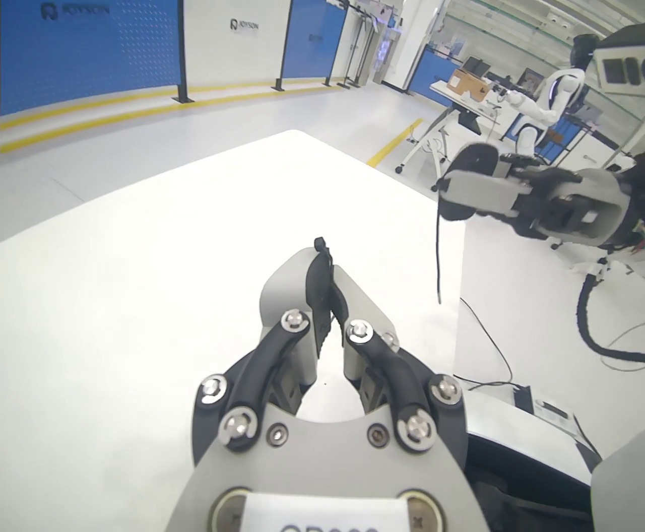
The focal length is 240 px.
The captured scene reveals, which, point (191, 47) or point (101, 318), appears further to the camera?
point (191, 47)

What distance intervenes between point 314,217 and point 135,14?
2.173 metres

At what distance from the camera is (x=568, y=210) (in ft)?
0.461

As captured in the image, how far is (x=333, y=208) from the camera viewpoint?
525mm

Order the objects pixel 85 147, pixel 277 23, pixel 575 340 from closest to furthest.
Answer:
pixel 85 147 < pixel 575 340 < pixel 277 23

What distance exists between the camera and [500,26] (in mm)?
4116

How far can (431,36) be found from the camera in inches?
184.32

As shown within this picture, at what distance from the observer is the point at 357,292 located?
110mm

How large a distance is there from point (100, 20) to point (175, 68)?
608 millimetres

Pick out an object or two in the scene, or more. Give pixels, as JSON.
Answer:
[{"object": "thin black zip tie strap", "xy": [437, 251]}]

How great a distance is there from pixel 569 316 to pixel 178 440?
7.586 ft

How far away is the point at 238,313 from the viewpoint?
0.308 metres

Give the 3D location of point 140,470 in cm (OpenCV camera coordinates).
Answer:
(-16.1, 17.5, 18.9)

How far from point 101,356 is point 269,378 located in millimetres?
277

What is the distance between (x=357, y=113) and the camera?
3.299 meters

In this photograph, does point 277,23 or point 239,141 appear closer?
point 239,141

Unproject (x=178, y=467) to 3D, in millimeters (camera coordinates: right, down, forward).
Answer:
(-133, 177, 199)

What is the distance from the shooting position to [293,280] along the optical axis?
0.096m
